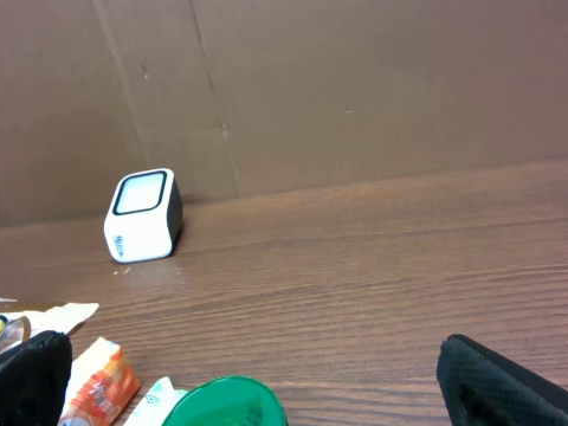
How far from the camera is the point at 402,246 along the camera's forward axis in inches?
17.27

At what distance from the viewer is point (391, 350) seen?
0.311 meters

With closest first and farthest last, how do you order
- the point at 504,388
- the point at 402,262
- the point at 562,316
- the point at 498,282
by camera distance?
the point at 504,388, the point at 562,316, the point at 498,282, the point at 402,262

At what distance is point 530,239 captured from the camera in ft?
1.349

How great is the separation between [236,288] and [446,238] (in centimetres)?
24.0

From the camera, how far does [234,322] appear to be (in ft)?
1.221

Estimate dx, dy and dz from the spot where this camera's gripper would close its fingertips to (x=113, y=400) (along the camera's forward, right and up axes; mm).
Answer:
(192, -125, -111)

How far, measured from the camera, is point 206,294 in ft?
1.375

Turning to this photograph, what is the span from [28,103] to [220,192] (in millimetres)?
359

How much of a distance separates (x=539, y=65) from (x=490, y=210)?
0.212 metres

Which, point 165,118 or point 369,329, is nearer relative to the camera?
point 369,329

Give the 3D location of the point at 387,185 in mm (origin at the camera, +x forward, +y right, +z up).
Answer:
(591, 154, 42)

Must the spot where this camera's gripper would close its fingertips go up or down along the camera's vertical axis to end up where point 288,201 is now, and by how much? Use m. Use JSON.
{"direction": "up", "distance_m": 0.052}

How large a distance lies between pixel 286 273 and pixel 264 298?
4.5 cm

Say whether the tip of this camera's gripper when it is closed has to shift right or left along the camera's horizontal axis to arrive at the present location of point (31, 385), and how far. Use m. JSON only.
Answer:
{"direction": "left", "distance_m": 0.046}

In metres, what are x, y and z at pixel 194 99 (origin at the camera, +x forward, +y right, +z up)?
(0.585, -0.139, 0.175)

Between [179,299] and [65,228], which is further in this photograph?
[65,228]

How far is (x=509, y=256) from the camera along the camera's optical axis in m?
0.393

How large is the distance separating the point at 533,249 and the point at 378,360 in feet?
0.692

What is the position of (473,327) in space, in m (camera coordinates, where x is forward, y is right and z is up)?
(0.321, 0.153, -0.092)

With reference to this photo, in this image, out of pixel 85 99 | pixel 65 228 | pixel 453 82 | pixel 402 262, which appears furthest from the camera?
pixel 65 228

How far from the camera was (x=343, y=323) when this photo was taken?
34.7cm

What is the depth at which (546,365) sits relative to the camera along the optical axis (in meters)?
0.279

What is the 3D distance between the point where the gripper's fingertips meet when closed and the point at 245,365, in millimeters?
247

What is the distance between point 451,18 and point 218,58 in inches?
12.42

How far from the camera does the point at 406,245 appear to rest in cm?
44.0

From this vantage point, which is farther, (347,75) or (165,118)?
(165,118)
